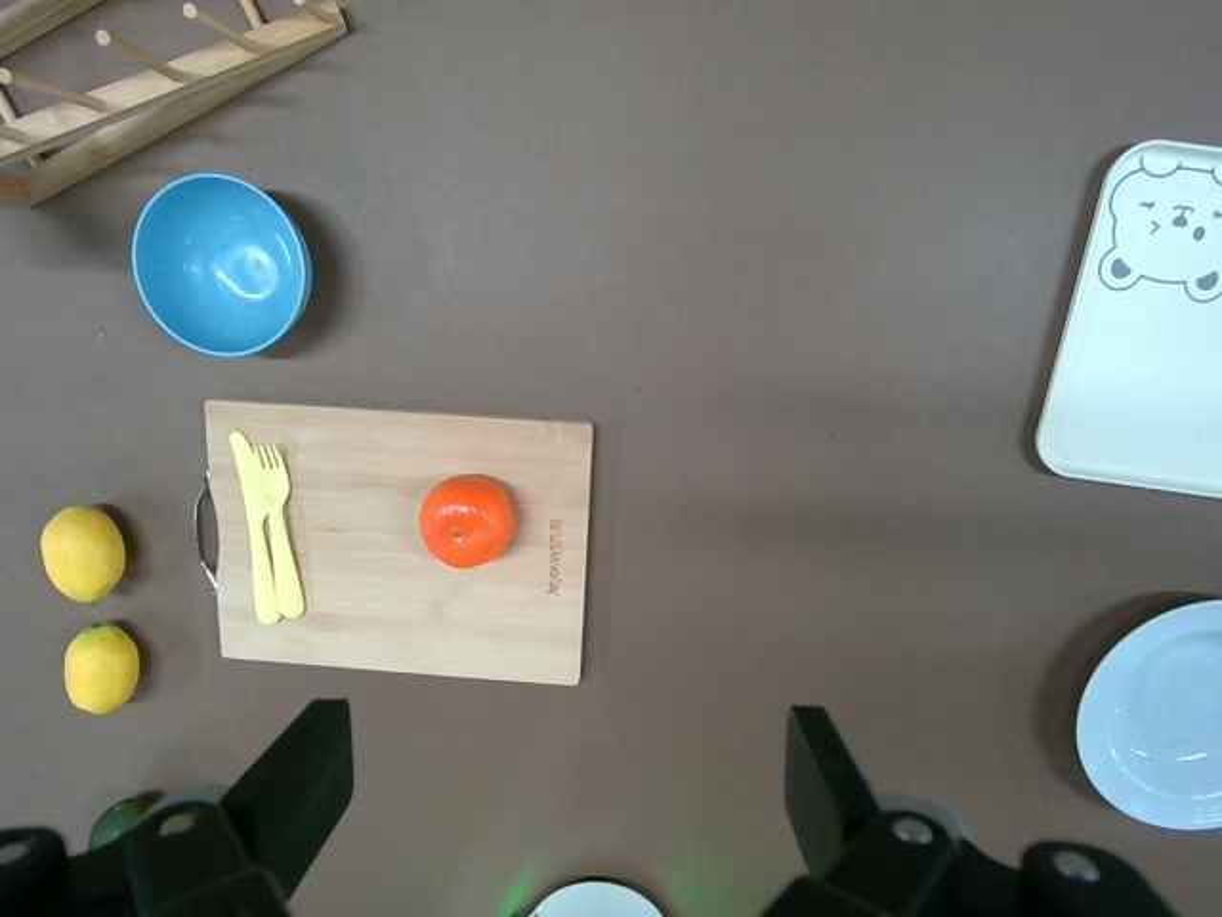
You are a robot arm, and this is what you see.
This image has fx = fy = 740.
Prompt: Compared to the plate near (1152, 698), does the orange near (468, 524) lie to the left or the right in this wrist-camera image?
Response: Left.

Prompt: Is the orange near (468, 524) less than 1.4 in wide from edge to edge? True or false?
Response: False.

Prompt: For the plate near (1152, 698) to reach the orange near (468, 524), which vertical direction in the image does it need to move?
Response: Up.

